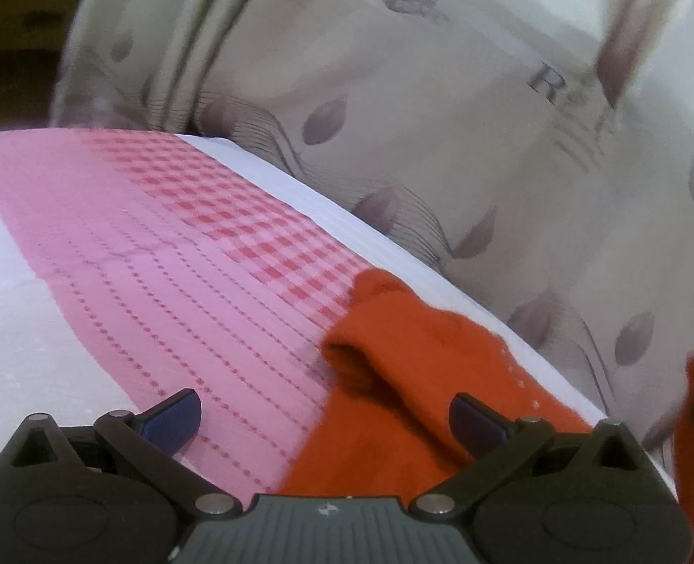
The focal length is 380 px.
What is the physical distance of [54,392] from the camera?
11.1cm

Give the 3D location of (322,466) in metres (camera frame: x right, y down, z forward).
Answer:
(-0.010, 0.077, 0.146)

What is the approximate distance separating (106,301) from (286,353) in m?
0.103

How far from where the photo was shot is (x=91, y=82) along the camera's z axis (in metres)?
0.607

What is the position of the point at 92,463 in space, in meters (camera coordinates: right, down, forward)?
(-0.066, 0.046, 0.073)

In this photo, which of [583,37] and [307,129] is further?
[307,129]

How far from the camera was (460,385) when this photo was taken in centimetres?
22.8

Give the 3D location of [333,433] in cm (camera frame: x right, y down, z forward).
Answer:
(-0.6, 6.9, 16.5)

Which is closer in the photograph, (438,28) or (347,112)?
(438,28)

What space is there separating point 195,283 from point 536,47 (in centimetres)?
45.8

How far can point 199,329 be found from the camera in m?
0.189

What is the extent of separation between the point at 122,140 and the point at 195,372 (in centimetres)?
32.8

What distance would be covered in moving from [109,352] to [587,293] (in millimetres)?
485

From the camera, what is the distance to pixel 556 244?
1.330ft

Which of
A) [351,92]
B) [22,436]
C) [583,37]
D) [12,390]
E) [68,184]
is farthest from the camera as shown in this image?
[351,92]

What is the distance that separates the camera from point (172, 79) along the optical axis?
0.481 metres

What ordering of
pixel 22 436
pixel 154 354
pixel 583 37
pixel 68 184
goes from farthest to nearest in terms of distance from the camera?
pixel 583 37
pixel 68 184
pixel 154 354
pixel 22 436

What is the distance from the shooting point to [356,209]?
50.8 cm

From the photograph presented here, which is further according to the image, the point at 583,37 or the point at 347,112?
the point at 347,112

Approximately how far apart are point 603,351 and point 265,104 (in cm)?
58.1

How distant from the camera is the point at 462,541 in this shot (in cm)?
5.0

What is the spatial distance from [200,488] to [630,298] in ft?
1.649

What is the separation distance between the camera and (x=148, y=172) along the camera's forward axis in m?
0.316
